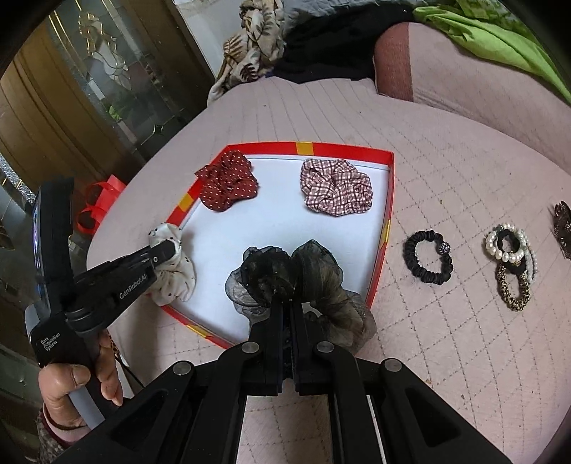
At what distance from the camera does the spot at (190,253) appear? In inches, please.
10.4
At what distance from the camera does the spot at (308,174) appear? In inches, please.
9.2
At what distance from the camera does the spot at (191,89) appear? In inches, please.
32.3
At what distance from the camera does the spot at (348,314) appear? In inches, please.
4.9
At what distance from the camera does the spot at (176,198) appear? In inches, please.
14.0
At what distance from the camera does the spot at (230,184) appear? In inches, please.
10.7
